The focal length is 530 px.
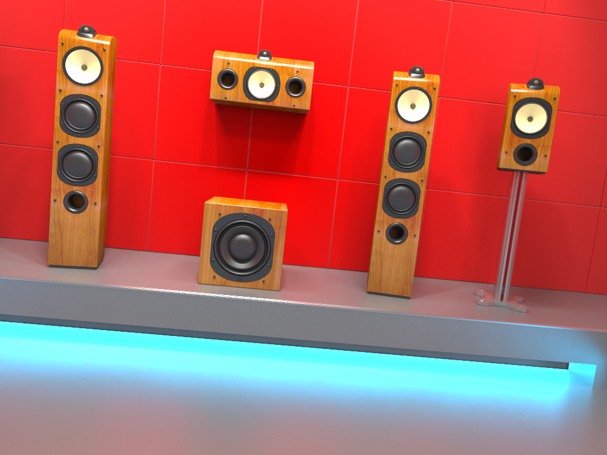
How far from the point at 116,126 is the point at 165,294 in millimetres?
1133

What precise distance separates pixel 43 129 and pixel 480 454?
2544mm

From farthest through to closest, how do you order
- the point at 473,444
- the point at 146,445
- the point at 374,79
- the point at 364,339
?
1. the point at 374,79
2. the point at 364,339
3. the point at 473,444
4. the point at 146,445

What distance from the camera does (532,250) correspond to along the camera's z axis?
299 cm

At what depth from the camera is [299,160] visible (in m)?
2.86

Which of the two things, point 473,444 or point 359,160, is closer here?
point 473,444

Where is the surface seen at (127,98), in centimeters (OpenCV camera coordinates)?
(-93, -68, 277)

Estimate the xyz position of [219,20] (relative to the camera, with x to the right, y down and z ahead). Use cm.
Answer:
(-44, -108, 274)

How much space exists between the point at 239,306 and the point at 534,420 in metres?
1.18

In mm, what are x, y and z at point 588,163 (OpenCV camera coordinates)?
(1592, -356, 2938)

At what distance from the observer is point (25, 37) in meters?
2.71

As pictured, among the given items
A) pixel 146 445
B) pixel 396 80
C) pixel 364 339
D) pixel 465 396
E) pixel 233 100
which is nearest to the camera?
pixel 146 445

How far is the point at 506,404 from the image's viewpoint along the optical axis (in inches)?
78.3

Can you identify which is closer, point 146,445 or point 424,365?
point 146,445

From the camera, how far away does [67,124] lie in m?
2.24

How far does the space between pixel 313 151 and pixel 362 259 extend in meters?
0.66

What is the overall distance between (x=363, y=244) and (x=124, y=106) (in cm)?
148

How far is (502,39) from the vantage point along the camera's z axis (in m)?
2.83

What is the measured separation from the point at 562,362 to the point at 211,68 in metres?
2.26

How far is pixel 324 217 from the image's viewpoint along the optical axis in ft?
9.52

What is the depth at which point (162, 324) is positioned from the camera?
83.8 inches

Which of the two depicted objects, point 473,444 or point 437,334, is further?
point 437,334

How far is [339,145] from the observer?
9.37 feet
